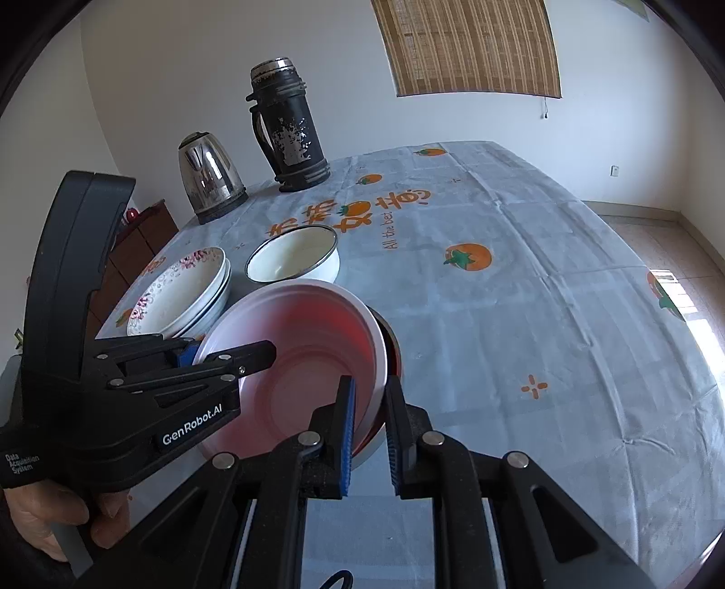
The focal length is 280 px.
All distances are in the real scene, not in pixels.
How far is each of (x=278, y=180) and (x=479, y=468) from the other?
697mm

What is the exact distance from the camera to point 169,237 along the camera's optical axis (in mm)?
2050

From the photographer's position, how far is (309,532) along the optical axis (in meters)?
0.135

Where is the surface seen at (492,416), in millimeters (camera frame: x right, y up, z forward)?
(87, -71, 167)

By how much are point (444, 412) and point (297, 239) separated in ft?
0.847

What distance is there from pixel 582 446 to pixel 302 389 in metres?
0.197

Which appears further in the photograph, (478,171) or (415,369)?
(478,171)

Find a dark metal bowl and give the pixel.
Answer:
(393, 351)

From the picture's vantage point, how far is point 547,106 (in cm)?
120.7

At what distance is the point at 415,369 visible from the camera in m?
0.210

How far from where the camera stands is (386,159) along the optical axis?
0.639 m

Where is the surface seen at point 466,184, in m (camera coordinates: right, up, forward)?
(0.180, 0.228, 0.435)

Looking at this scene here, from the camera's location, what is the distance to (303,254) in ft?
1.105

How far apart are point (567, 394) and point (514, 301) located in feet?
0.337

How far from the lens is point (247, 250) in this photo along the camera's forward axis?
0.428m

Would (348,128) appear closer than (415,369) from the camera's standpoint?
No

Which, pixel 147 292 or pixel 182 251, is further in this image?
pixel 182 251

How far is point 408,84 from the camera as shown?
1.322m
